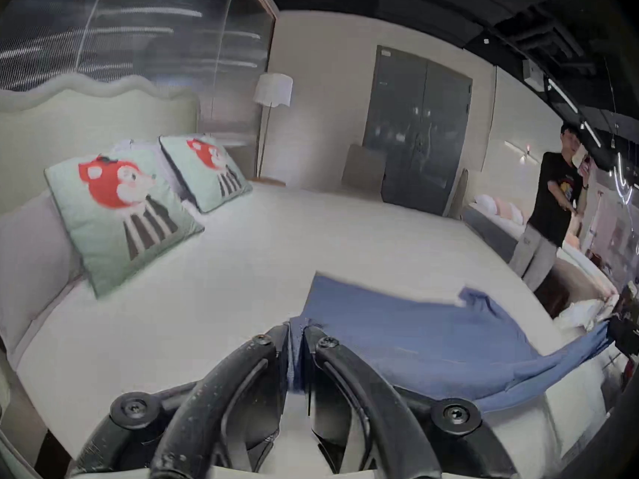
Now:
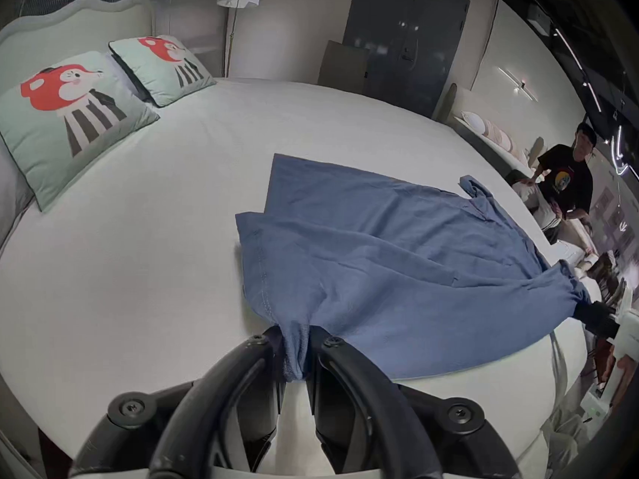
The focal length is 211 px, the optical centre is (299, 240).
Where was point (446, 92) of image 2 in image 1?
[458, 179]
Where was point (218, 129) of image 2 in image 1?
[257, 257]
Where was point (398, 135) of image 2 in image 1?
[410, 253]
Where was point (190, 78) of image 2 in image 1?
[231, 187]
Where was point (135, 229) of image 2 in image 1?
[198, 348]
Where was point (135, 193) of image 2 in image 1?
[193, 314]
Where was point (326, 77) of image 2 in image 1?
[348, 177]
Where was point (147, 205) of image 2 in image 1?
[205, 329]
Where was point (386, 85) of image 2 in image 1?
[403, 179]
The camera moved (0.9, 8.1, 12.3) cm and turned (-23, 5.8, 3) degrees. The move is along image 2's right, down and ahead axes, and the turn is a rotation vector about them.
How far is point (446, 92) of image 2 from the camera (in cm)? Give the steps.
In image 1: (458, 179)
Lens distortion: too large to triangulate
Depth ≈ 194.0 cm
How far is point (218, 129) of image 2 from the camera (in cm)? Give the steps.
In image 1: (257, 257)
Lens distortion: too large to triangulate
Depth ≈ 42.1 cm
